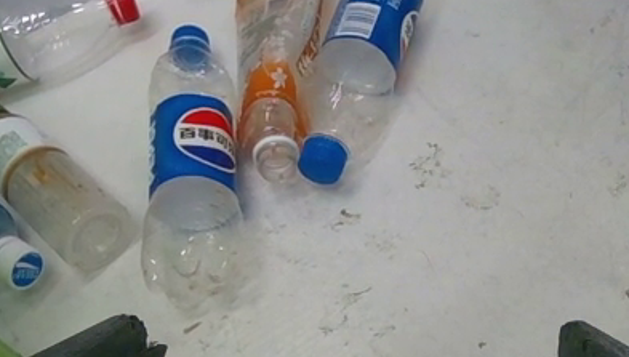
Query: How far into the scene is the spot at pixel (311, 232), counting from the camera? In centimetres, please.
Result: 47.0
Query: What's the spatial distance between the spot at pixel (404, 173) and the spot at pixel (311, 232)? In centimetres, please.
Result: 7.7
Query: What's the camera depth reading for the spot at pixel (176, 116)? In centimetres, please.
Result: 48.0
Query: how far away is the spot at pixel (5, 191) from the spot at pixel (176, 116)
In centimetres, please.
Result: 13.0
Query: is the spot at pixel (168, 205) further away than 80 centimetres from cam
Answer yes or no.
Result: no
